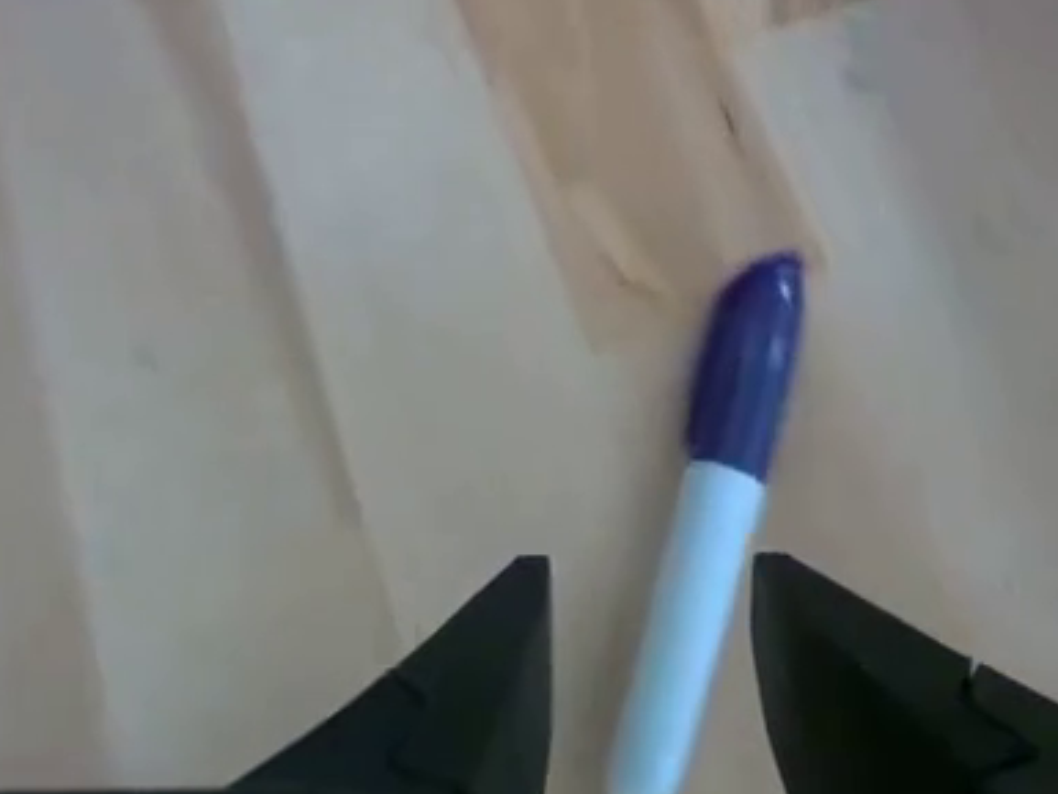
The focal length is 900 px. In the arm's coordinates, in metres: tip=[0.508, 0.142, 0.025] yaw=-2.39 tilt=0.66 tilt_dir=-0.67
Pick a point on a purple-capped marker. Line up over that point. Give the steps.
Purple-capped marker: at (702, 550)
Spot straight below the gripper: (674, 626)
Offset right in the image ~ 0.005 m
Offset up in the image ~ 0.011 m
Image right, in the arm's axes = (cos(yaw), sin(yaw)) = (cos(-2.39), sin(-2.39)) = (-0.731, -0.683)
Image up, in the arm's axes = (-sin(yaw), cos(yaw)) = (0.683, -0.731)
Move = offset right * image right + offset up * image up = 0.005 * (-0.731, -0.683) + 0.011 * (0.683, -0.731) = (0.004, -0.011) m
New position = tip + move = (0.508, 0.142) + (0.004, -0.011) = (0.512, 0.131) m
Length of the move = sqrt(0.004**2 + (-0.011)**2) = 0.012 m
Lined up before moving (within 0.02 m)? 0.012 < 0.02, so yes
